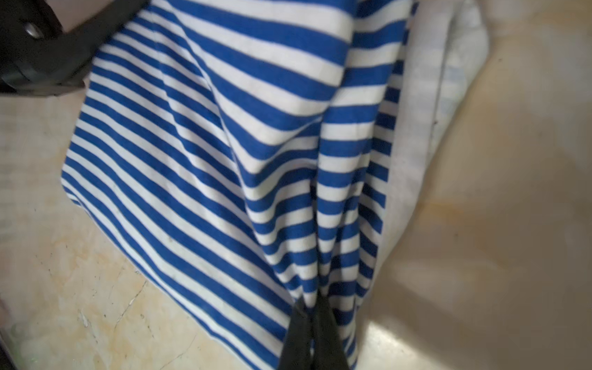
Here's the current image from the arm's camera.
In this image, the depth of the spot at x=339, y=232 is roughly 9.1cm.
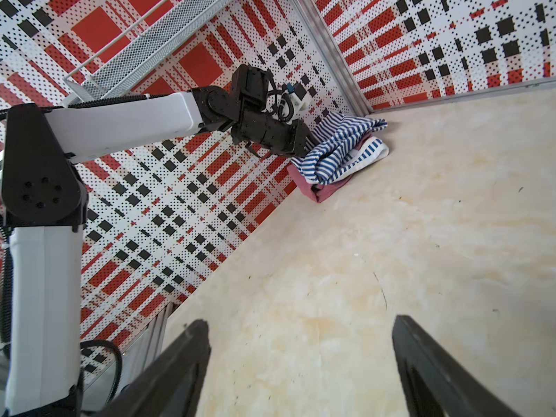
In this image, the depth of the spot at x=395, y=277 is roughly 24.8cm.
